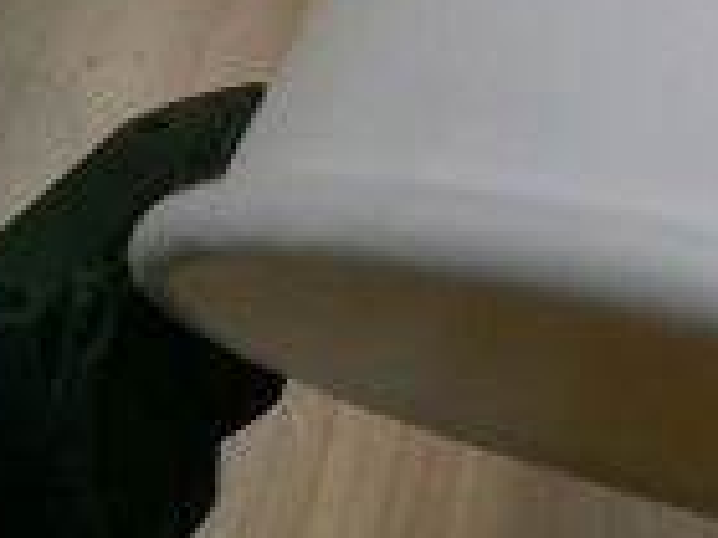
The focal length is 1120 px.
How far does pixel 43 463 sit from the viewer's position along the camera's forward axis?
0.244ft

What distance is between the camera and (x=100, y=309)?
2.95 inches

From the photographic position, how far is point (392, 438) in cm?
18.9

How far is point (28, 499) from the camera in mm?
76

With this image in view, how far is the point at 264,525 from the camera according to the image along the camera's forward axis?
18.2 centimetres

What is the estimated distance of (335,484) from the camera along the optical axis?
7.29 inches

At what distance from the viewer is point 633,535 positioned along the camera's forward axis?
185mm
